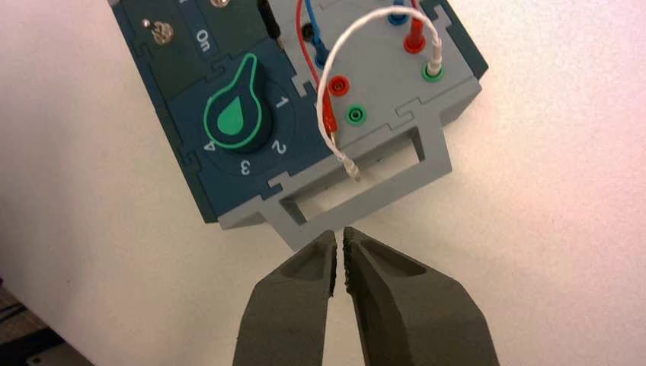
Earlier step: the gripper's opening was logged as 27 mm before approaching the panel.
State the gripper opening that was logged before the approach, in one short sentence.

The gripper opening was logged as 27 mm.

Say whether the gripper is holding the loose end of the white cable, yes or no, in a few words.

No, it isn't.

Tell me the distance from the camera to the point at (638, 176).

Approximately 25.7 cm.

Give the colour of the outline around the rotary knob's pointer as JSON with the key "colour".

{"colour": "green"}

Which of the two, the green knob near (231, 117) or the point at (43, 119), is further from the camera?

The point at (43, 119).

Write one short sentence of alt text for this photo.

A robot gripper hovers near a panel with a rotary dial, coloured sockets and plugged-in cables on a pale surface.

